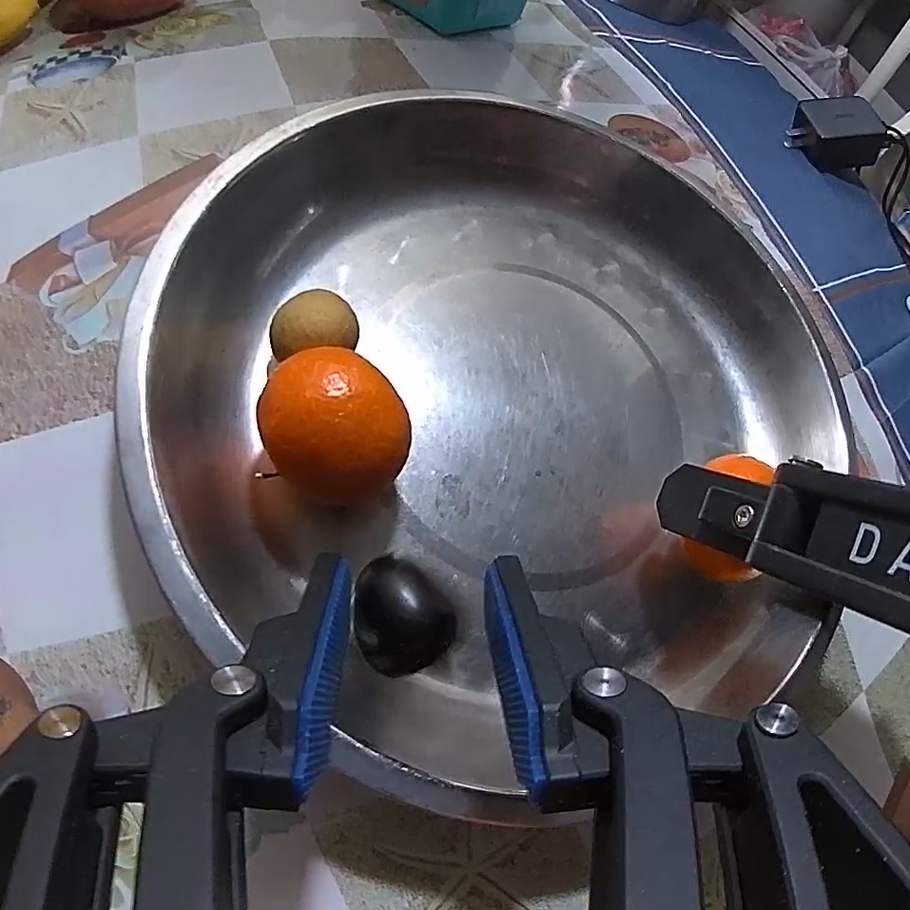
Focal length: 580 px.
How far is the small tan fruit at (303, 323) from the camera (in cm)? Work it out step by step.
Actual size: about 2.4 cm
Edge pixels: (270, 329), (354, 315)
Size in the image = sqrt((354 - 270)^2 + (329 - 315)^2) = 85 px
Depth = focal length * actual size / size in the image = 580 * 2.4 / 85 = 16.4 cm
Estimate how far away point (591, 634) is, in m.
0.156
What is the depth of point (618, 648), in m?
0.155
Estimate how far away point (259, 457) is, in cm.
15.8
